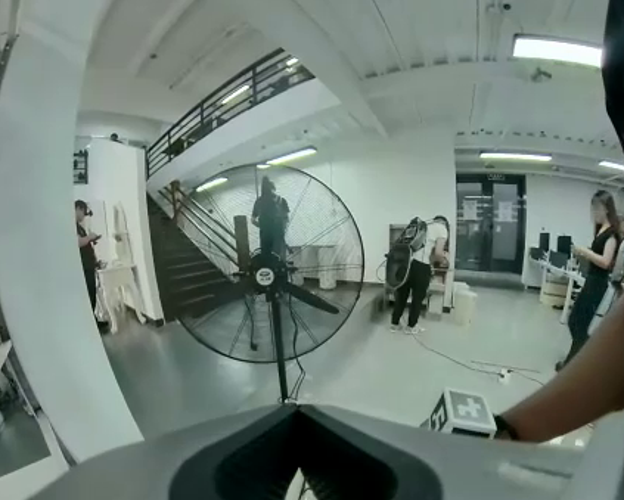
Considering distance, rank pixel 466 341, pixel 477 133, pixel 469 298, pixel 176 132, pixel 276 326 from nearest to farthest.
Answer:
pixel 276 326
pixel 466 341
pixel 469 298
pixel 477 133
pixel 176 132

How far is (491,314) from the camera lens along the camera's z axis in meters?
2.761

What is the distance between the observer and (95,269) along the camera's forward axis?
6.333 feet

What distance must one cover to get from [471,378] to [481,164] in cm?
412.9

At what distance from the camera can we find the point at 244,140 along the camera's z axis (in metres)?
3.102

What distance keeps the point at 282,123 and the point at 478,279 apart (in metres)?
5.024

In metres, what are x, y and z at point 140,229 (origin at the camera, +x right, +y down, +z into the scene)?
(-1.799, -0.289, 2.019)

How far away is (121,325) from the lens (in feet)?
7.039

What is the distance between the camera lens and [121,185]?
2.213 metres

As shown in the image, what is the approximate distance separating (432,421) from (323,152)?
3.909 meters

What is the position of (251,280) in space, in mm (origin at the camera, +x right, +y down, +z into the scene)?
(-219, 109, 782)

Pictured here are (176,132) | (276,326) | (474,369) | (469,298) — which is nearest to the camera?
(276,326)

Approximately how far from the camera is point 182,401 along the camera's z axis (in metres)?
1.070

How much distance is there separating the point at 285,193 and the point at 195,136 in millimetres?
4322

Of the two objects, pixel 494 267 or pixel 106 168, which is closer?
pixel 106 168

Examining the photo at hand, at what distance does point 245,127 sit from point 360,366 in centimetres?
338.0

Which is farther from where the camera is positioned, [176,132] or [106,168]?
[176,132]

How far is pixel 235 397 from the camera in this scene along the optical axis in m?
1.174

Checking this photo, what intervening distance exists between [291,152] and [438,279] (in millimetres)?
2790

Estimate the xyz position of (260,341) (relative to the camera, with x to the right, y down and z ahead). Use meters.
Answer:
(-0.233, 0.411, 0.929)

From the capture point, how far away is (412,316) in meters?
2.533

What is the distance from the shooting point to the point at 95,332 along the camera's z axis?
1.372ft

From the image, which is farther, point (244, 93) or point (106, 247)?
point (244, 93)
